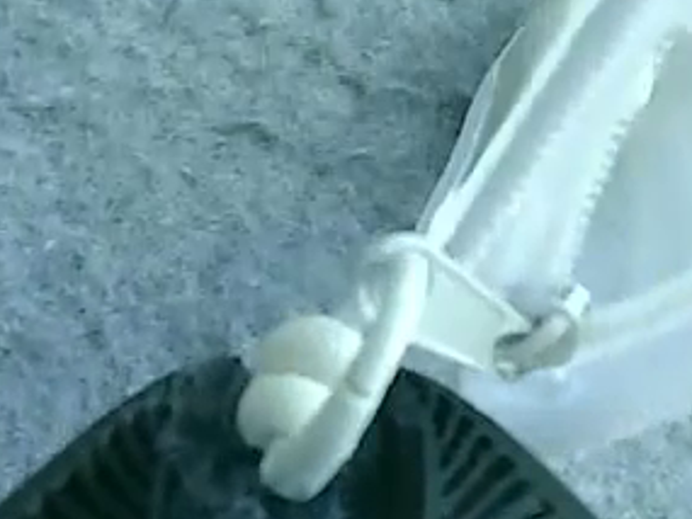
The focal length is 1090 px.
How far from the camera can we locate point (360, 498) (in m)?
0.111

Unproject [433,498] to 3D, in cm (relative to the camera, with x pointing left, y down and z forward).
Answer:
(-0.8, 2.2, 10.3)

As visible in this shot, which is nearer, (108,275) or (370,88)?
(108,275)

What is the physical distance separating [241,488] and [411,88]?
0.631 ft

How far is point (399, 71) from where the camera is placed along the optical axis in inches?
11.28

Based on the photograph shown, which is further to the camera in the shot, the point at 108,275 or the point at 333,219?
the point at 333,219

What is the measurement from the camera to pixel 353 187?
27.1cm

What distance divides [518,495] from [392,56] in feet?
0.659

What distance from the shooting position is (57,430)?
9.03 inches

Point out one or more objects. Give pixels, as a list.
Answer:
- slider (545, 331)
- knotted pull cord (316, 369)

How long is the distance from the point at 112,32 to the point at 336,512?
0.183 metres

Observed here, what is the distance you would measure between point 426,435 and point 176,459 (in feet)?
0.080

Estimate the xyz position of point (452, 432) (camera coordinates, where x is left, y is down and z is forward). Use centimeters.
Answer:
(-1.1, 1.7, 11.0)

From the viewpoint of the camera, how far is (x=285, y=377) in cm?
10.7

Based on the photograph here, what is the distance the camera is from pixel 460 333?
0.400 feet

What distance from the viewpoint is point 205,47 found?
27.0 centimetres

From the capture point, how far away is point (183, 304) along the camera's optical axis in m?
0.246
